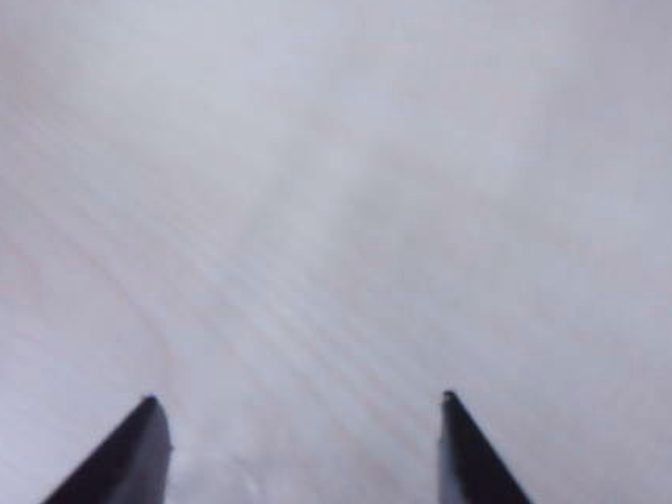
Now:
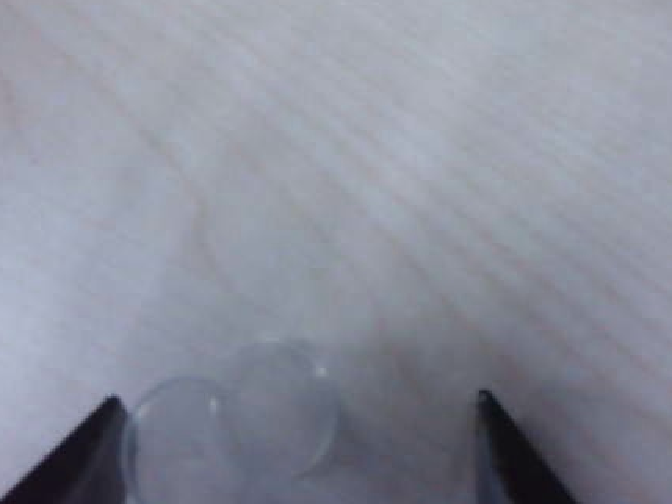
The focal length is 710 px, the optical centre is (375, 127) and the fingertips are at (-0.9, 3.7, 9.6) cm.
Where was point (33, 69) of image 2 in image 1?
[55, 256]
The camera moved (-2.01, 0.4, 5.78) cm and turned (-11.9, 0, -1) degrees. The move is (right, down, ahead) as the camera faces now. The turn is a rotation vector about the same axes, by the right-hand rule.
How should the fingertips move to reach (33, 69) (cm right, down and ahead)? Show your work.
Match in image 1: (55, 256)
Lens distortion: small, but the parallax is too slight for a reliable depth
Depth ~ 14.2 cm
Right of the camera = (x - centre x) * depth / focal length = (33 - 375) * 14.2 / 710 = -6.8 cm
Down from the camera = (y - centre y) * depth / focal length = (69 - 127) * 14.2 / 710 = -1.2 cm
From the fingertips = (right, down, depth) - fingertips = (-6.8, -1.2, 14.2) - (-0.9, 3.7, 9.6) = (-5.9, -4.9, 4.6) cm
Between the fingers? no
